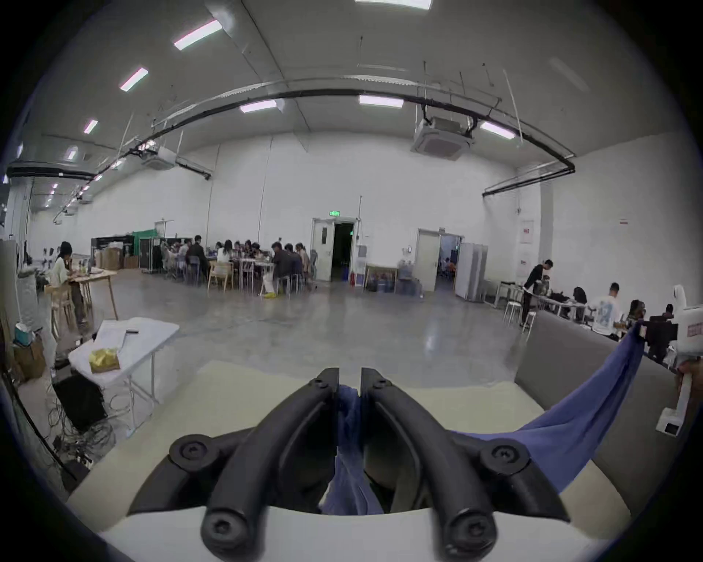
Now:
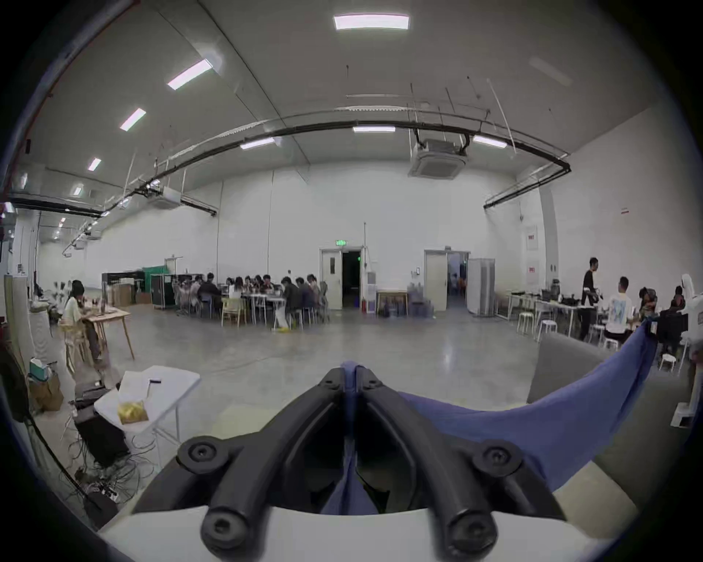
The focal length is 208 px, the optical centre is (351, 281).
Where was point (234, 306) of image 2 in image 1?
[221, 270]
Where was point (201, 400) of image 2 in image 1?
[182, 361]
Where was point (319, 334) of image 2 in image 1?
[306, 302]
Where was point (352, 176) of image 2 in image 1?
[353, 148]
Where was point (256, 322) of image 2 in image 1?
[243, 287]
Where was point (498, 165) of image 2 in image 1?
[502, 155]
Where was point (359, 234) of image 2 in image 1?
[354, 206]
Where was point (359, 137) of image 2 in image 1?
[364, 109]
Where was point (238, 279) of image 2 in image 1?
[228, 242]
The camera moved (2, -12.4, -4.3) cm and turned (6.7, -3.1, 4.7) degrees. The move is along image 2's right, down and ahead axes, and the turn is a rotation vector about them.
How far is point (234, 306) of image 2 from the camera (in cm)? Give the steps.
Same point in image 1: (221, 270)
Lens distortion: too large to triangulate
Estimated depth ≈ 455.5 cm
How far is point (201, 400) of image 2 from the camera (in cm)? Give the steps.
Same point in image 1: (182, 361)
Lens distortion: too large to triangulate
Estimated depth ≈ 163.6 cm
